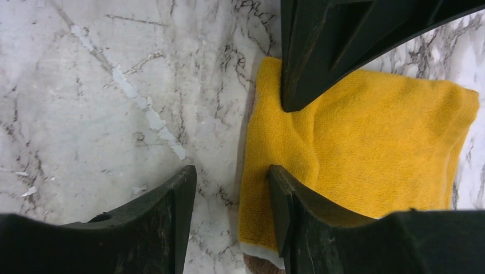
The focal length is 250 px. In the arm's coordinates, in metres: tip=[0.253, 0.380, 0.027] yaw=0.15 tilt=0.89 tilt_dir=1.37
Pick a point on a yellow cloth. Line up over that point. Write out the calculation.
Yellow cloth: at (369, 145)
Spot straight below the gripper: (225, 165)
Offset right in the image ~ 0.110 m
Offset up in the image ~ 0.012 m
Image right, in the arm's axes = (cos(yaw), sin(yaw)) = (cos(0.15), sin(0.15)) = (0.989, 0.149)
Image up, in the arm's axes = (-sin(yaw), cos(yaw)) = (-0.149, 0.989)
Move = offset right * image right + offset up * image up = 0.110 * (0.989, 0.149) + 0.012 * (-0.149, 0.989) = (0.107, 0.028) m
New position = tip + move = (0.253, 0.380) + (0.107, 0.028) = (0.360, 0.408) m
Distance to move = sqrt(0.107**2 + 0.028**2) = 0.111 m
Already lined up (within 0.02 m)? 0.111 >= 0.02, so no
